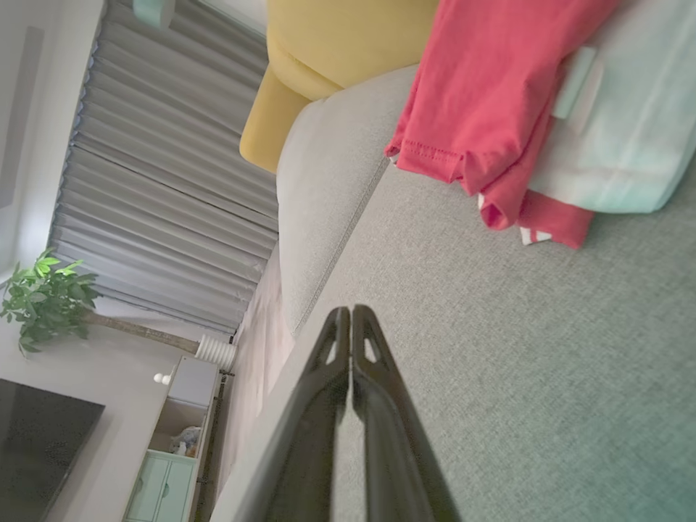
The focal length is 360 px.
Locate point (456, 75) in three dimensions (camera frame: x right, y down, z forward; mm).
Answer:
(57, -98, 196)

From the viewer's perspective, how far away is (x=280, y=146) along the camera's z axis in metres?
2.799

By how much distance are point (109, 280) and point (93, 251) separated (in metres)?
0.330

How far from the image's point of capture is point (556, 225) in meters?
0.143

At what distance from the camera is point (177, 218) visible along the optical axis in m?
3.677

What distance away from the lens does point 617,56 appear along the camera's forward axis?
0.132 m

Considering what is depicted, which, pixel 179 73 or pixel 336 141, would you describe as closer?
pixel 336 141

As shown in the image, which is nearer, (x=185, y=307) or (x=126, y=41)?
(x=126, y=41)

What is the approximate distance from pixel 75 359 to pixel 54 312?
42.8 centimetres

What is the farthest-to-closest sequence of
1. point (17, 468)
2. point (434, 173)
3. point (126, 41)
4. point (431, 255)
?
point (126, 41) > point (17, 468) > point (431, 255) > point (434, 173)

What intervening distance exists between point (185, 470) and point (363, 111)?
240.4 centimetres

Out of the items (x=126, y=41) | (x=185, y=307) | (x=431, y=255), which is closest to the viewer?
(x=431, y=255)

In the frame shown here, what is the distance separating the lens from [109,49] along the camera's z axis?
10.262ft

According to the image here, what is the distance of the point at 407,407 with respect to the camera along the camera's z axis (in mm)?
67

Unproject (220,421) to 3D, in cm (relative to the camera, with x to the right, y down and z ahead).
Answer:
(-107.9, 136.0, 290.9)

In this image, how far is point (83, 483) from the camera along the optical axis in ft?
6.849

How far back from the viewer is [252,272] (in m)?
4.012

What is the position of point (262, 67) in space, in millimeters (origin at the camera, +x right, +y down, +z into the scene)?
(-785, -1765, 3379)

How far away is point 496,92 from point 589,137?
51mm

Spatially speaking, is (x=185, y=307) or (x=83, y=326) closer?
(x=83, y=326)

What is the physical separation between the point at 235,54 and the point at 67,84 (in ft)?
4.820

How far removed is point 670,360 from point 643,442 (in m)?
0.027

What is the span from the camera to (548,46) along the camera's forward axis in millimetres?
136
